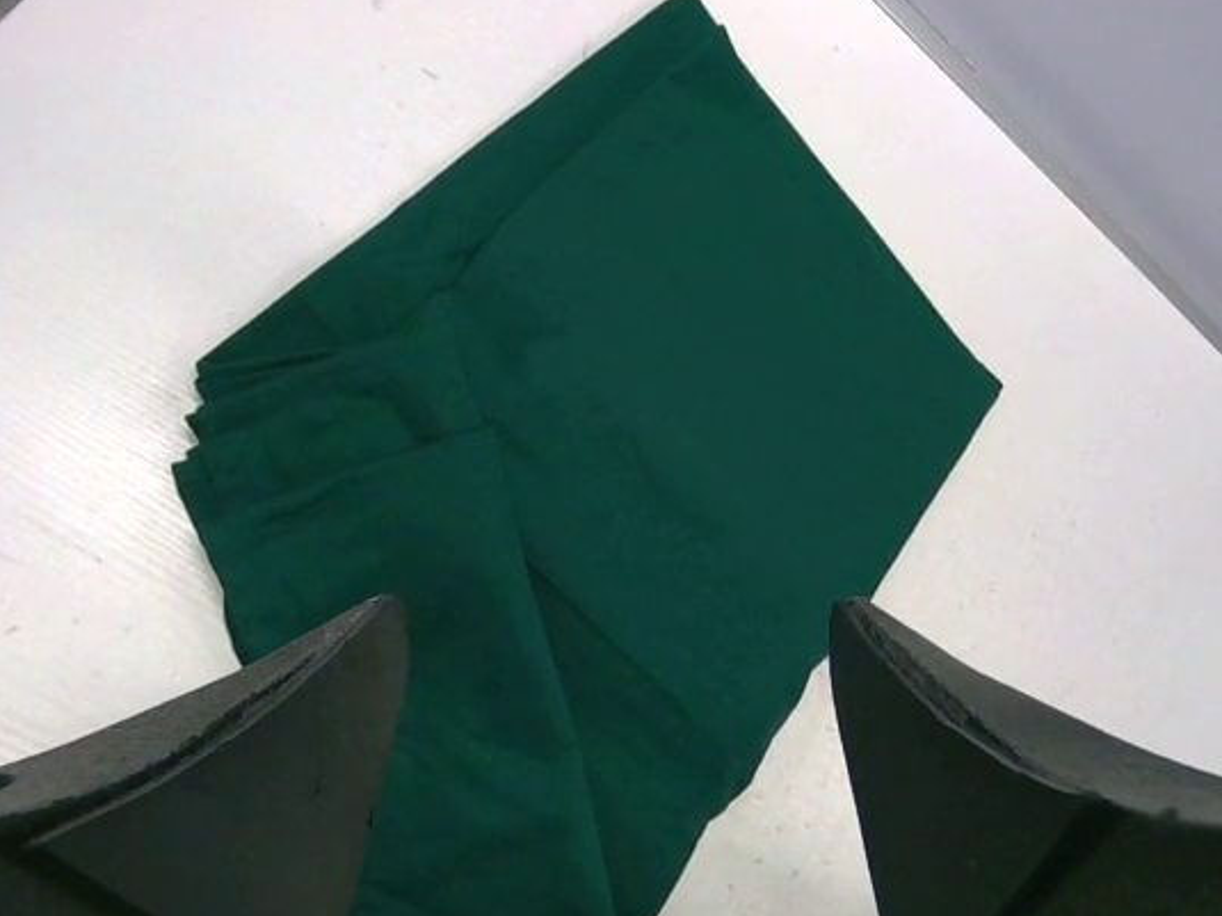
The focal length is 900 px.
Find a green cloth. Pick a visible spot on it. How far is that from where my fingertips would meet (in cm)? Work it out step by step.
Where the fingertips would meet: at (620, 614), depth ≈ 14.9 cm
Green cloth: at (622, 407), depth ≈ 45.8 cm
Forward = object depth - fingertip depth = 45.8 - 14.9 = 30.9 cm
Right of the fingertips ≈ -0.9 cm
Down from the fingertips ≈ -6.9 cm
Distance = √(forward² + right² + down²) = √(30.9² + (-0.9)² + (-6.9)²) = 31.7 cm
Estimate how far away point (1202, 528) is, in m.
0.657
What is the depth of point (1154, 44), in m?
0.565
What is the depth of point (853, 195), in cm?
55.1
